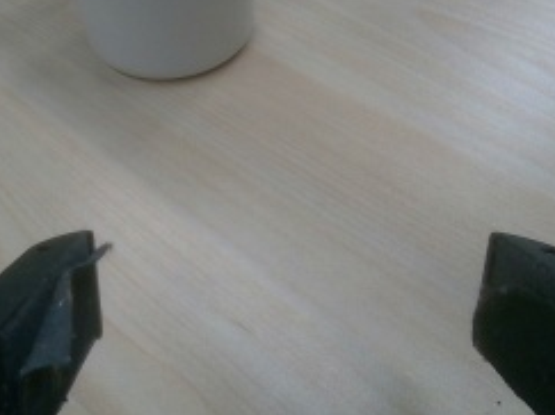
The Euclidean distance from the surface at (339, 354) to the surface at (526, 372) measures 5.4cm.
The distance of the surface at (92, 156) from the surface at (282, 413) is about 10.8cm.
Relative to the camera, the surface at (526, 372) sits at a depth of 8.4cm.
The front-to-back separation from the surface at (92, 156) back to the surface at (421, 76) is 2.7cm.
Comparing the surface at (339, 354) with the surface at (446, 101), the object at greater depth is the surface at (446, 101).
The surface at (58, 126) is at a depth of 18.0cm.
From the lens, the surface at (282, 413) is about 12.2cm away.
